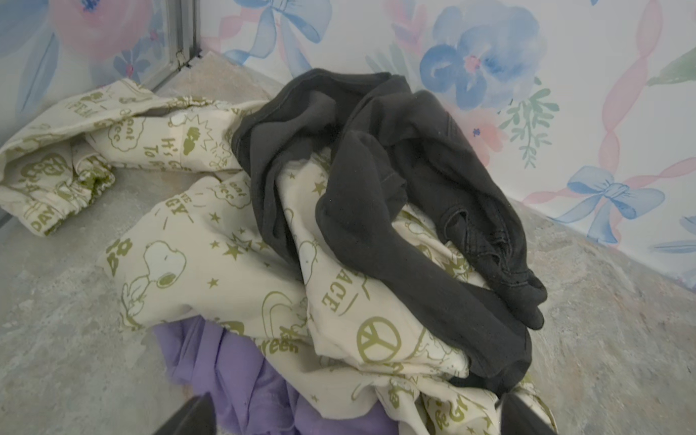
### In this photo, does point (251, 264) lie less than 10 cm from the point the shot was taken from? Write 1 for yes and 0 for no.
0

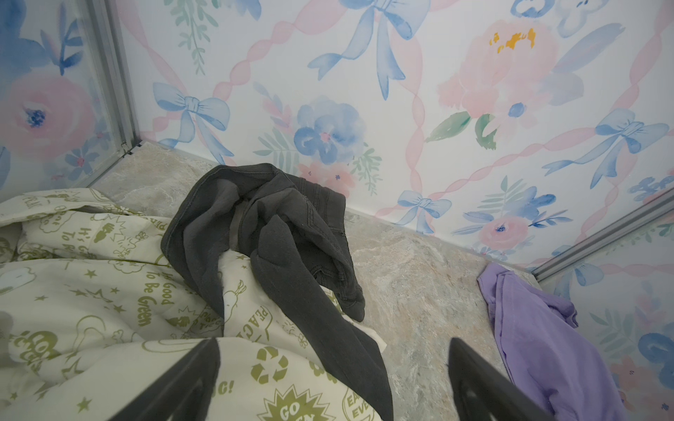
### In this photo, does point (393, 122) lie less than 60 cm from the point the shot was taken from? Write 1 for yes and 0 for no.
1

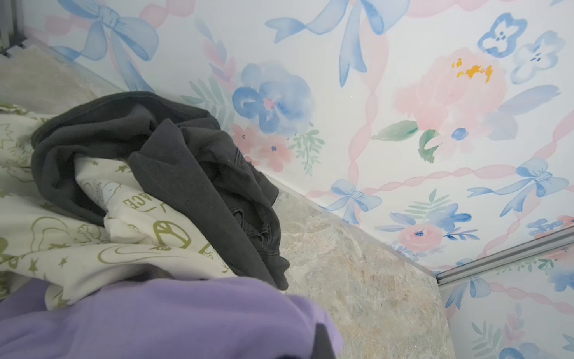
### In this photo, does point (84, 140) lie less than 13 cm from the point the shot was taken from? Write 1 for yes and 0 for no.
0

